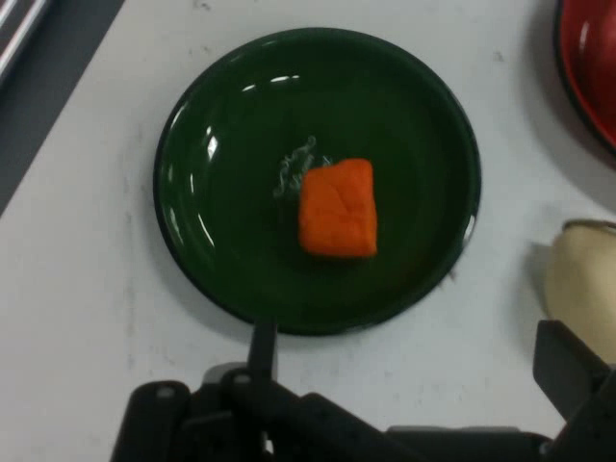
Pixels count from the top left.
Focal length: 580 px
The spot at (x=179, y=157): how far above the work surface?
~1.7 cm
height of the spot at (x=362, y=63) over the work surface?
~1.7 cm
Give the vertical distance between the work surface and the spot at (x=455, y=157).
~2.3 cm
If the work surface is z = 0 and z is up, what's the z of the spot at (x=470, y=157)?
~3.0 cm
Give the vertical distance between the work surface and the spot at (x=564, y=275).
~4.2 cm
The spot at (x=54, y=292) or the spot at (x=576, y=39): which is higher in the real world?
the spot at (x=576, y=39)
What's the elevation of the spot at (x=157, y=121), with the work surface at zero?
~0.0 cm
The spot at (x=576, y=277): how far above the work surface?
~5.0 cm
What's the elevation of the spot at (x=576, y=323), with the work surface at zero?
~3.8 cm
